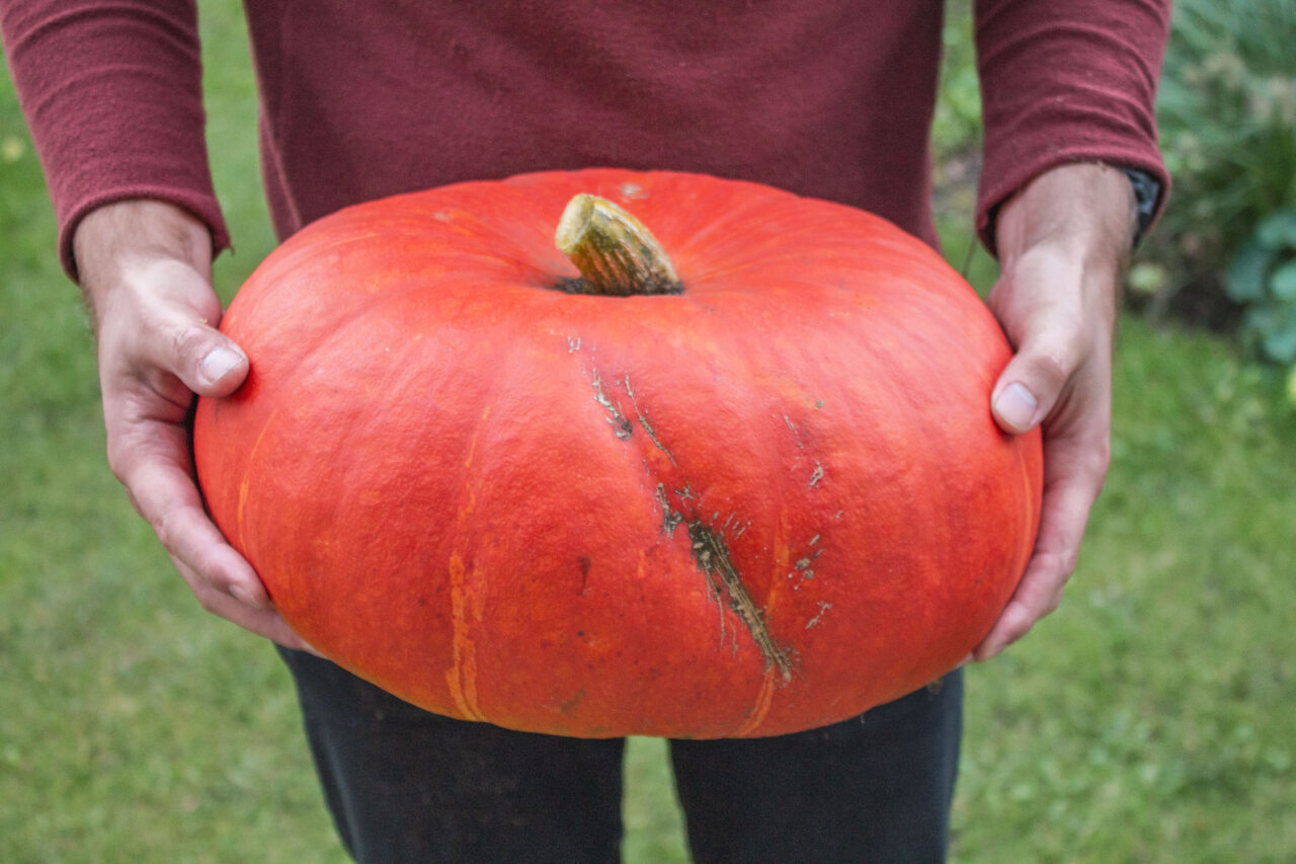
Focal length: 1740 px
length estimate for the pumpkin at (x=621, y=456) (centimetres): 36.5
